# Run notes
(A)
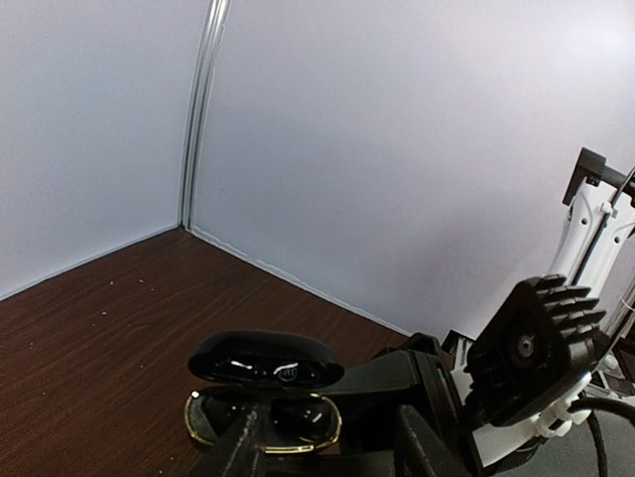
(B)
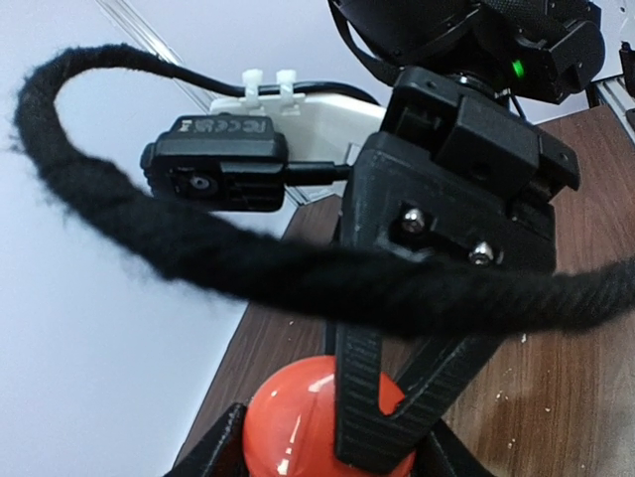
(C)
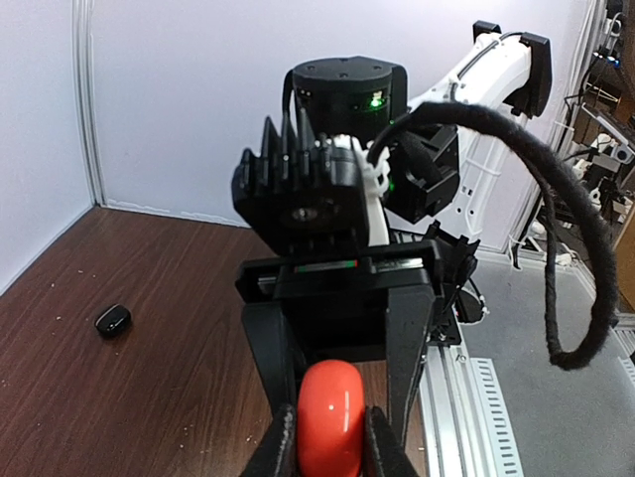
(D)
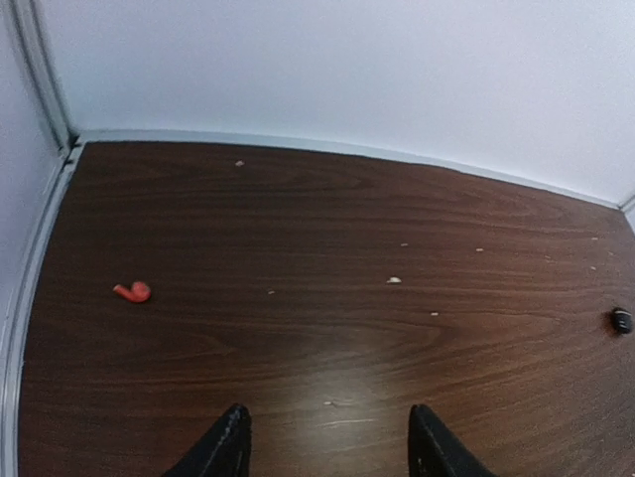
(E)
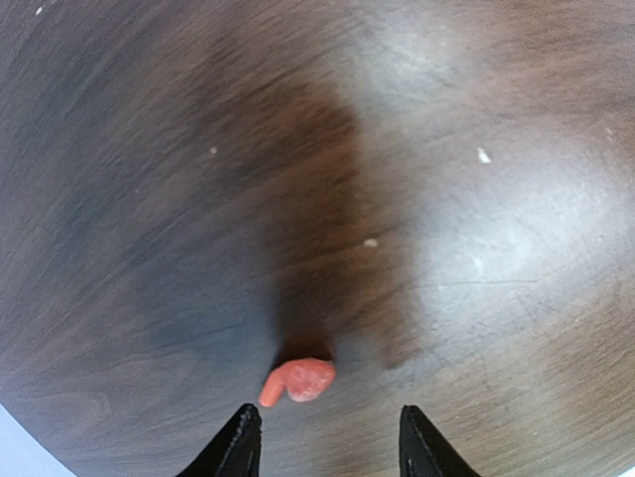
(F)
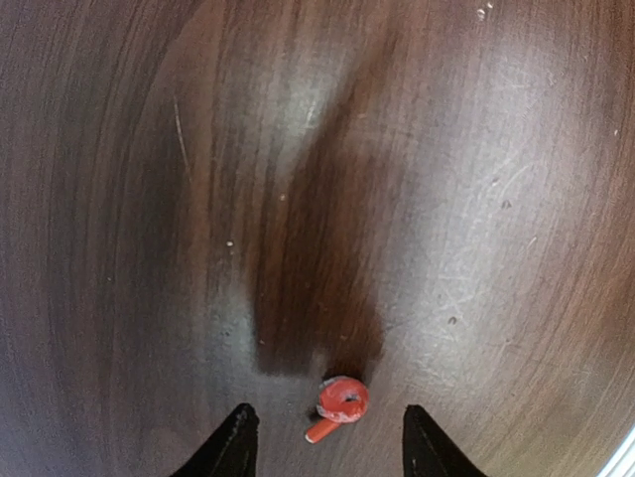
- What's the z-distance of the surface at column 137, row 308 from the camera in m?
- The surface at column 137, row 308 lies at roughly 0.109 m from the camera.
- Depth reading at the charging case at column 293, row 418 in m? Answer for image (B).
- Measured from the camera, the charging case at column 293, row 418 is 0.077 m away.
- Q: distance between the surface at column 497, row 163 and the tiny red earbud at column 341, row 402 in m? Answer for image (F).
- The surface at column 497, row 163 and the tiny red earbud at column 341, row 402 sit about 0.095 m from each other.
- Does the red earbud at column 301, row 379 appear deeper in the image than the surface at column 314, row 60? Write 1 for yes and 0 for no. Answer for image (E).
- 1
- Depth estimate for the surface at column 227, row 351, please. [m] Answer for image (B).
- The surface at column 227, row 351 lies at roughly 0.604 m from the camera.
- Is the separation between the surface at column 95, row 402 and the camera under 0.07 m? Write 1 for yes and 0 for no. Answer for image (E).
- 0
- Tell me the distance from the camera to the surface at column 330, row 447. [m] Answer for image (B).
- The camera depth at the surface at column 330, row 447 is 0.073 m.
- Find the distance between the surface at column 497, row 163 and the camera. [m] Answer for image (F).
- From the lens, the surface at column 497, row 163 is about 0.094 m away.
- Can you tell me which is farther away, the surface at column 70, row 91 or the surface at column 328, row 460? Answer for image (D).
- Checking the surface at column 70, row 91 against the surface at column 328, row 460, the farther from the camera turns out to be the surface at column 70, row 91.
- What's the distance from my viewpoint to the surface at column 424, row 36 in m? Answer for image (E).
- Looking through the camera, the surface at column 424, row 36 is about 0.069 m away.
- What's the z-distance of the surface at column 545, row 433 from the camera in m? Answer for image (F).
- In camera coordinates, the surface at column 545, row 433 has a depth of 0.124 m.
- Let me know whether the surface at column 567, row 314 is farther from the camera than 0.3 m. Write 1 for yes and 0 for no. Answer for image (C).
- 1
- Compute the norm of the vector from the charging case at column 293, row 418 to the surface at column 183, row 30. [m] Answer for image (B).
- Straight-line distance, the charging case at column 293, row 418 to the surface at column 183, row 30: 0.783 m.
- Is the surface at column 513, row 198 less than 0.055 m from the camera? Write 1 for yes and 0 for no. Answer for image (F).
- 0
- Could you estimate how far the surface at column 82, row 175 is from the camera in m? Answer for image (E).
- The range from the camera to the surface at column 82, row 175 is 0.089 m.
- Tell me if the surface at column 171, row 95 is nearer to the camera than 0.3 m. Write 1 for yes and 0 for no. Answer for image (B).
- 0
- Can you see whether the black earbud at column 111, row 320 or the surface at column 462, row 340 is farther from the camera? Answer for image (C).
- Comparing how far the black earbud at column 111, row 320 and the surface at column 462, row 340 are from the camera, the farther is the surface at column 462, row 340.
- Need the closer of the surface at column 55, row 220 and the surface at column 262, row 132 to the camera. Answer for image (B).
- Of the surface at column 262, row 132 and the surface at column 55, row 220, the one nearer the lens is the surface at column 262, row 132.
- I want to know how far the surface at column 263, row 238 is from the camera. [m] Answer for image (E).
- The surface at column 263, row 238 is at a depth of 0.093 m.
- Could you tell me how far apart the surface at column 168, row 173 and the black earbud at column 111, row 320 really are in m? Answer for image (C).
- In the real scene, the surface at column 168, row 173 and the black earbud at column 111, row 320 are separated by 0.389 m, point to point.
